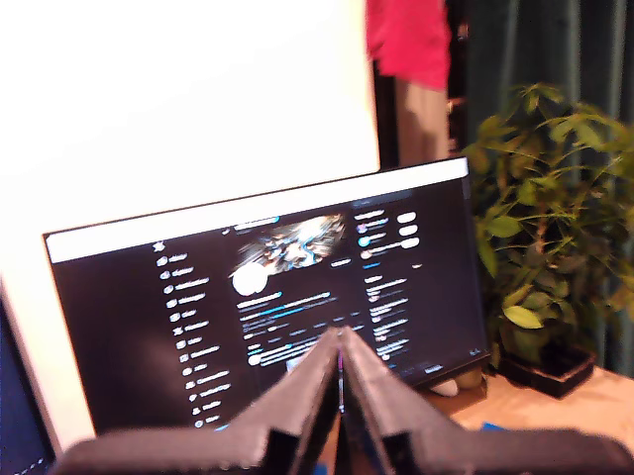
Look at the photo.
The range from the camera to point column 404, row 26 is 25.2 in.
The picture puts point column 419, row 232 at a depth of 24.4 in.
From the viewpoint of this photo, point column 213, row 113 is 20.8 in away.
